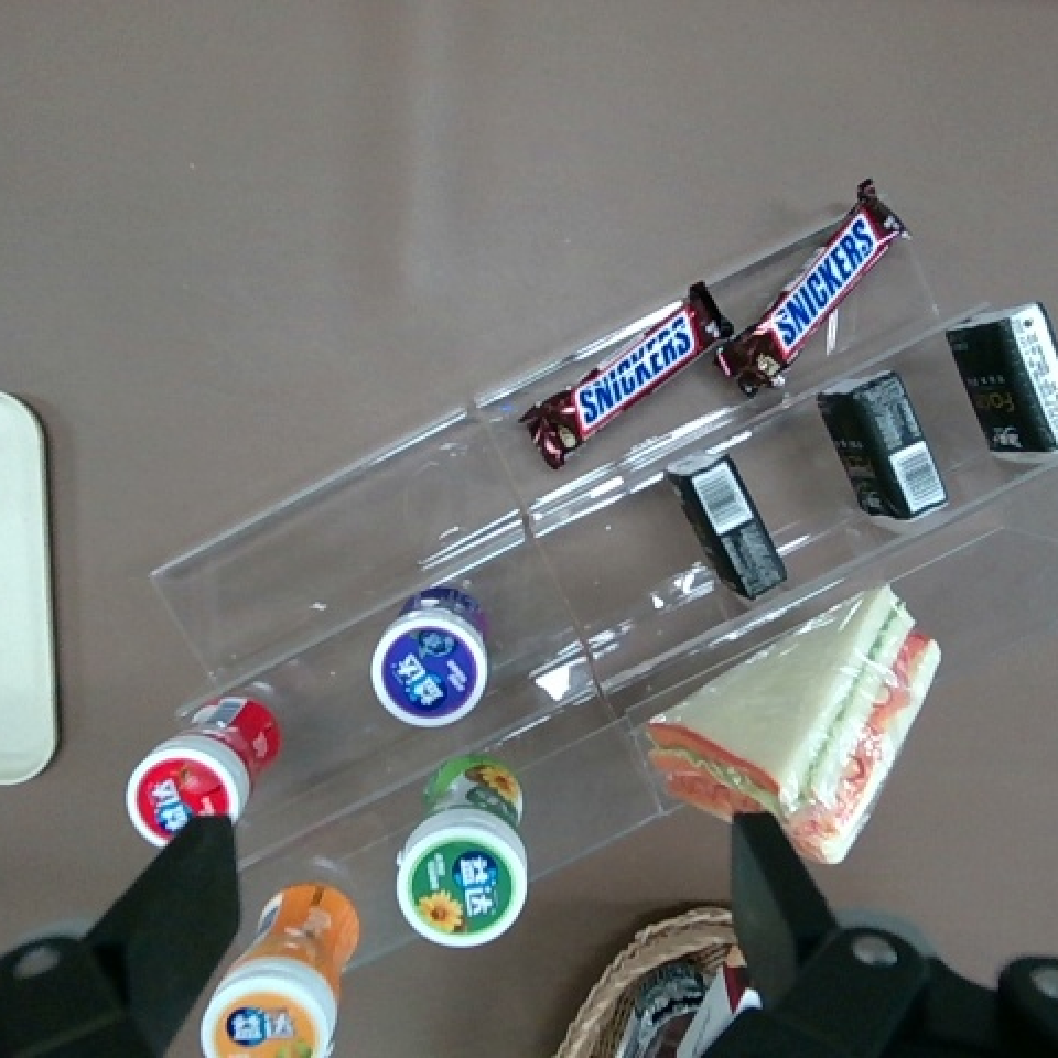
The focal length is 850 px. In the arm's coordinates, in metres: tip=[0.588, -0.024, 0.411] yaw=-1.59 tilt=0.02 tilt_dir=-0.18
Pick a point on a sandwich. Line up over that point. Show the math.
Sandwich: at (792, 737)
Going straight down, the gripper lands at: (532, 541)
Offset right in the image ≈ 0.109 m
Offset up in the image ≈ -0.054 m
Image right, in the arm's axes = (cos(yaw), sin(yaw)) = (cos(-1.59), sin(-1.59)) = (-0.019, -1.000)
Image up, in the arm's axes = (-sin(yaw), cos(yaw)) = (1.000, -0.019)
Move = offset right × image right + offset up × image up = 0.109 × (-0.019, -1.000) + (-0.054) × (1.000, -0.019) = (-0.056, -0.108) m
Goal = tip + move = (0.588, -0.024) + (-0.056, -0.108) = (0.532, -0.132) m
Length of the move = √((-0.056)² + (-0.108)²) = 0.122 m
Already lined up (within 0.02 m)? 0.122 ≥ 0.02, so no
